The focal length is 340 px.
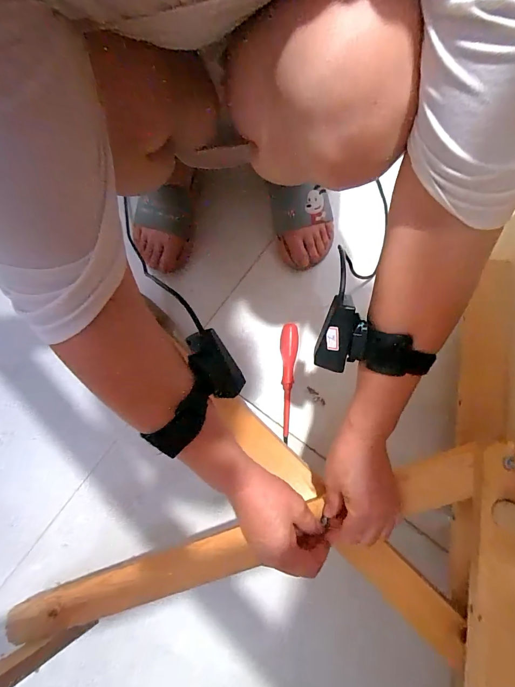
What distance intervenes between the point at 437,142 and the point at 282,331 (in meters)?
0.37

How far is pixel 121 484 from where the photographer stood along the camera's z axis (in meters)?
0.52

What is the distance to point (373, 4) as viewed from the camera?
186 mm

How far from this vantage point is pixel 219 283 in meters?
0.56

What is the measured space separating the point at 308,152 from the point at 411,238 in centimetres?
10.2

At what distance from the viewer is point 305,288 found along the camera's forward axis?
1.926 ft

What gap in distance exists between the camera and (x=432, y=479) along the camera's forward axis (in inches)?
14.63

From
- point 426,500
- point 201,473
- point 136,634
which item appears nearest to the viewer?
point 201,473

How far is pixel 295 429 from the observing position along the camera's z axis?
1.737 ft

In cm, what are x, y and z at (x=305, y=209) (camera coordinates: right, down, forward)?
(7.7, -21.6, 54.9)

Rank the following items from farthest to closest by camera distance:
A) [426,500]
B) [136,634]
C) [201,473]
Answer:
[136,634], [426,500], [201,473]

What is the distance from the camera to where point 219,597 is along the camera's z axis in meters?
0.47

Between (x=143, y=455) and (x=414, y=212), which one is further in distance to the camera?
(x=143, y=455)

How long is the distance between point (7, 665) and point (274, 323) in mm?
520

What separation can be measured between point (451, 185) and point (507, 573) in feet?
1.08

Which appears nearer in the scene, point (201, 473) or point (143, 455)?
point (201, 473)

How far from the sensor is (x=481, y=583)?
309mm

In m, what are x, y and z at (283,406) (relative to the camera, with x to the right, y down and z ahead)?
(0.042, 0.101, 0.542)

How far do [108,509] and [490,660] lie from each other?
46.7cm

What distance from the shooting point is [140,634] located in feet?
1.52

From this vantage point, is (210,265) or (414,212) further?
(210,265)

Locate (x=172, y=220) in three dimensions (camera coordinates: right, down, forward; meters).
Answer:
(-0.128, -0.184, 0.512)

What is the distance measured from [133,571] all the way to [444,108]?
0.54m
